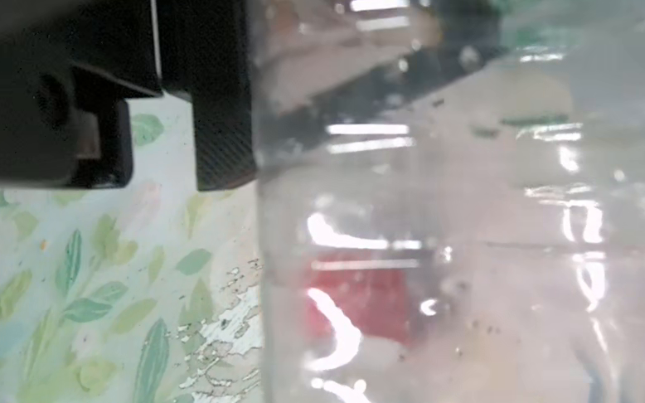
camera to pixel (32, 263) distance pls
48.4 centimeters.
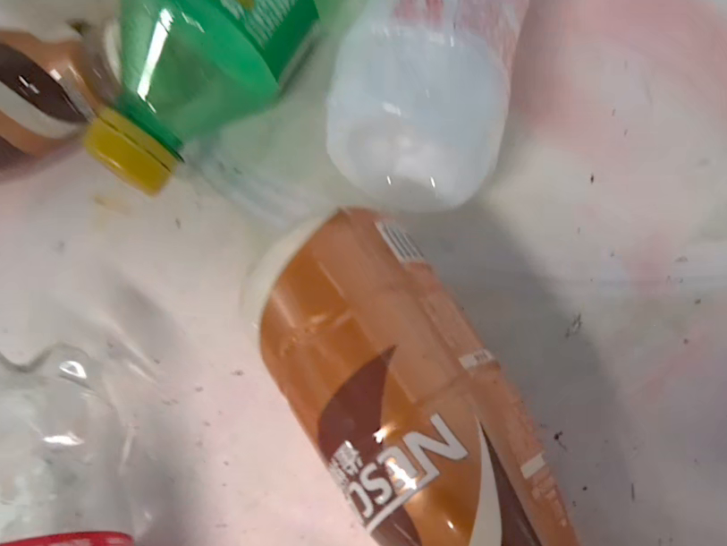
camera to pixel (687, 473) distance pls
16.7 centimeters.
